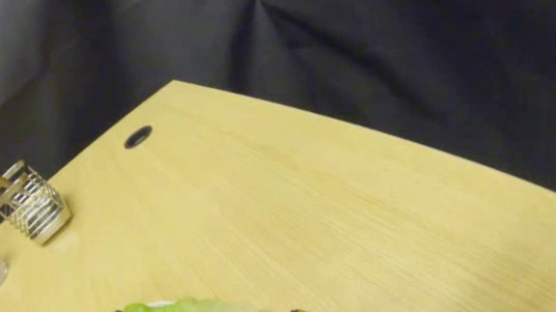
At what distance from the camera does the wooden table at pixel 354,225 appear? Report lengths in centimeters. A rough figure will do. 22 cm
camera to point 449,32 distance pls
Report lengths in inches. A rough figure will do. 21 in
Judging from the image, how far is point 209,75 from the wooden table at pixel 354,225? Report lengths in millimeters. 759 mm
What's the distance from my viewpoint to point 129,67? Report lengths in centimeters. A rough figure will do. 74 cm
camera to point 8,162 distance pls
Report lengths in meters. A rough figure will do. 0.59 m
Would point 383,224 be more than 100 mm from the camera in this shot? Yes
